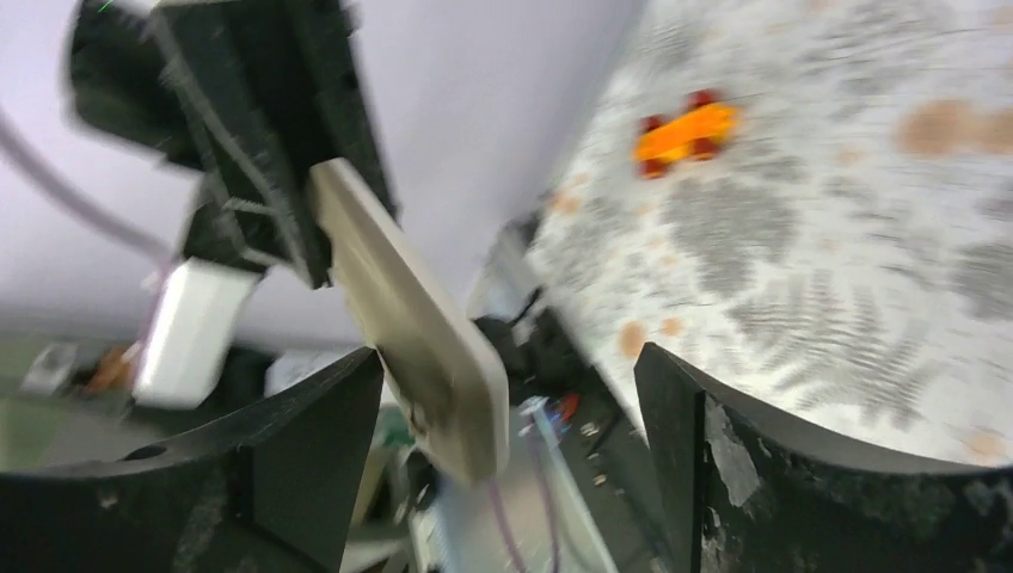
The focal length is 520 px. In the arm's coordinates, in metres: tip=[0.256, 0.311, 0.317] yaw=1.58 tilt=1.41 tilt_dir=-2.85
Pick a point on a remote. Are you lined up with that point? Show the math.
Remote: at (413, 322)
Spot straight below the gripper: (508, 355)
Gap right in the image ≈ 0.002 m
Gap up in the image ≈ 0.004 m
Image right, in the arm's axes = (cos(yaw), sin(yaw)) = (cos(1.58), sin(1.58)) = (-0.009, 1.000)
Image up, in the arm's axes = (-sin(yaw), cos(yaw)) = (-1.000, -0.009)
Move = gap right × image right + gap up × image up = 0.002 × (-0.009, 1.000) + 0.004 × (-1.000, -0.009) = (-0.004, 0.002) m
New position = tip + move = (0.256, 0.311) + (-0.004, 0.002) = (0.252, 0.313) m
Distance to move = √((-0.004)² + 0.002²) = 0.004 m
Lined up (within 0.02 m)? 0.004 < 0.02, so yes
